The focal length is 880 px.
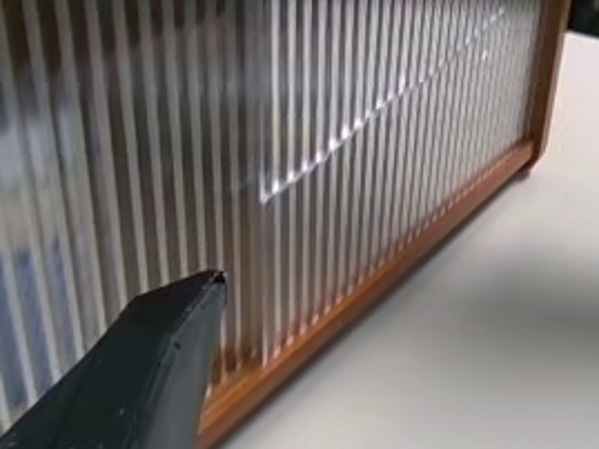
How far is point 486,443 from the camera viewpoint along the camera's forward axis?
11.65 inches

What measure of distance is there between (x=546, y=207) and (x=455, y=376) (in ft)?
0.531

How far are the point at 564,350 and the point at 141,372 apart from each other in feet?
0.954

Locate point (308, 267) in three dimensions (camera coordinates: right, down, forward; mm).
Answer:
(4, 15, 310)

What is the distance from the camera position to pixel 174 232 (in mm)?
244

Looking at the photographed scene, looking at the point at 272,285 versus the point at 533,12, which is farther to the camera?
the point at 533,12

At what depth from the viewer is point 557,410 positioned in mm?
311

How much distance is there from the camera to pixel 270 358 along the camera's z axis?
0.994 ft

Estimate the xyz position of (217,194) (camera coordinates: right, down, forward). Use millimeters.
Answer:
(-22, -8, 253)

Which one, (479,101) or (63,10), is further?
(479,101)

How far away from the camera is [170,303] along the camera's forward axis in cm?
9.7

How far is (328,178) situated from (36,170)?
12.1cm

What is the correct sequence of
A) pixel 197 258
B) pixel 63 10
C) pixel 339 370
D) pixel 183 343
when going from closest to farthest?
pixel 183 343, pixel 63 10, pixel 197 258, pixel 339 370

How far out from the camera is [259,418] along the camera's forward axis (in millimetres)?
308

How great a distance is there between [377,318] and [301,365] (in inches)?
1.78

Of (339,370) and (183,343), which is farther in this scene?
(339,370)

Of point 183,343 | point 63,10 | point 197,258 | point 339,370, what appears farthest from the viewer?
point 339,370

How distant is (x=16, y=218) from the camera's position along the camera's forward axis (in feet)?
0.658

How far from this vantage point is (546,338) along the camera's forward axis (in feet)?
1.150

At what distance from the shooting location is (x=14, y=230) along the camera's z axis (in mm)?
201

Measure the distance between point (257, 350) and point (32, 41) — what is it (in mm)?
138

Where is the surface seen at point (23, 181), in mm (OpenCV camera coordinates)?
(-58, -9, 199)

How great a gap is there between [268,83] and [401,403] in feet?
0.424
